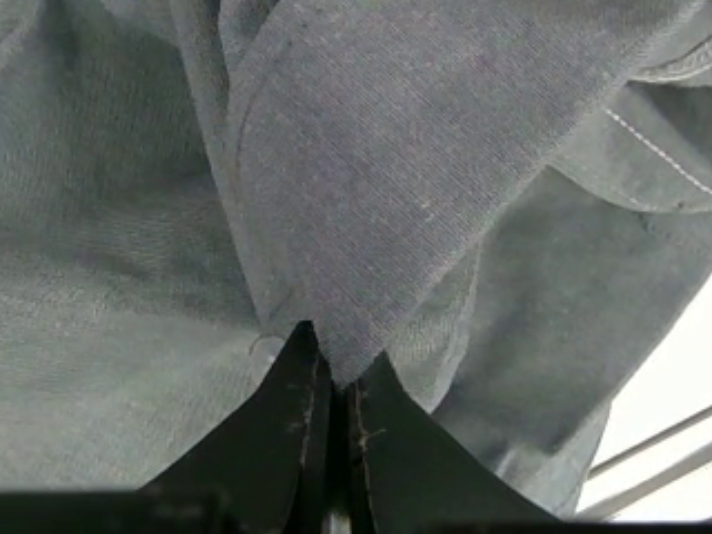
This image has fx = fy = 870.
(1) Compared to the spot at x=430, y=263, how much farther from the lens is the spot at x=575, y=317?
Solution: Roughly 16.4 centimeters farther from the camera.
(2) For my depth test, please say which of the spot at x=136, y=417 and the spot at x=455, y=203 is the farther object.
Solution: That's the spot at x=136, y=417.
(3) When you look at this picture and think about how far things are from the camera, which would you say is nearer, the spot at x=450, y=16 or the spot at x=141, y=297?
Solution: The spot at x=450, y=16.
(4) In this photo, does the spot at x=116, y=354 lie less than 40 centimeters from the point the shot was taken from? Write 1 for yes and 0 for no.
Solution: 1
